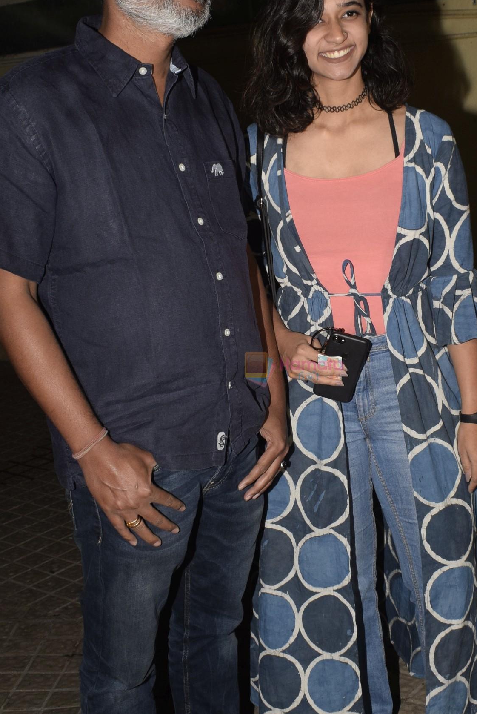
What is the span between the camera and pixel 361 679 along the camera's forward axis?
2597 millimetres

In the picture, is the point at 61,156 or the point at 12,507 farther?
the point at 12,507

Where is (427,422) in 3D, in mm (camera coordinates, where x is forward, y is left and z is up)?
(2398, -491, -171)

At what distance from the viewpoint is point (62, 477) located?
6.87ft

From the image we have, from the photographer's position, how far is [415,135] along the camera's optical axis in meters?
2.39

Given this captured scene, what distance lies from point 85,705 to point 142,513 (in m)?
0.54

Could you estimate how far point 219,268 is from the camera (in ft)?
6.89

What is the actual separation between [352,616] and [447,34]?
494cm

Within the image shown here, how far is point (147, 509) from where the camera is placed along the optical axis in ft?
6.47

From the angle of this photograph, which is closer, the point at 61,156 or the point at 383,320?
the point at 61,156

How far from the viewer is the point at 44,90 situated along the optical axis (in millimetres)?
1937

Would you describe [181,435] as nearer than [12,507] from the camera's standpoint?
Yes

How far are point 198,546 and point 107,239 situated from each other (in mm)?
835

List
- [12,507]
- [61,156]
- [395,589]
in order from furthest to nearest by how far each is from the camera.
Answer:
[12,507] > [395,589] > [61,156]

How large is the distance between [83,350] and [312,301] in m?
0.71

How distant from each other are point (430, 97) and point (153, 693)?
508 cm

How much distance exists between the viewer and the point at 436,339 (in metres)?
2.48

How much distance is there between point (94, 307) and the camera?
199cm

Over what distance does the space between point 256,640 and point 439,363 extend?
94cm

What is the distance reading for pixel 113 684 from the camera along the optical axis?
7.00 feet

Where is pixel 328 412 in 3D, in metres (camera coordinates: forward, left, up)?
(2.45, -0.24, -0.15)

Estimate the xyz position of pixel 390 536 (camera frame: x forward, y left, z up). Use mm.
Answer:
(2659, -437, -516)

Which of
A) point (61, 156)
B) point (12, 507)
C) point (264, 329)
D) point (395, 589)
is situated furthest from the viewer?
point (12, 507)
